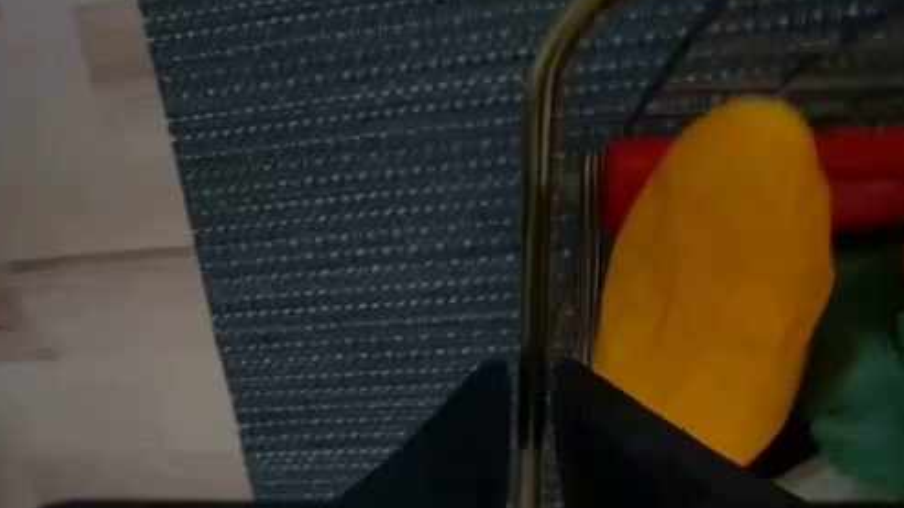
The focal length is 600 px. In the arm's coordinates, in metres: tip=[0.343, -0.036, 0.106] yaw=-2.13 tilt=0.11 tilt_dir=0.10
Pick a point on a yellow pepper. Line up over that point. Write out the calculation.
Yellow pepper: pixel (717, 272)
Where the gripper would land: (530, 257)
Error right in the image ≈ 0.035 m
Error up in the image ≈ 0.020 m (measured in the arm's xy plane; from this camera angle, the point appears below the landing spot)
Image right, in the arm's axes = (cos(yaw), sin(yaw)) = (cos(-2.13), sin(-2.13)) = (-0.531, -0.848)
Image up, in the arm's axes = (-sin(yaw), cos(yaw)) = (0.848, -0.531)
Move = error right × image right + error up × image up = 0.035 × (-0.531, -0.848) + 0.020 × (0.848, -0.531) = (-0.002, -0.040) m
Goal = tip + move = (0.343, -0.036) + (-0.002, -0.040) = (0.341, -0.076) m
Length of the move = √((-0.002)² + (-0.040)²) = 0.040 m
Lined up already (within 0.02 m)? 0.040 ≥ 0.02, so no
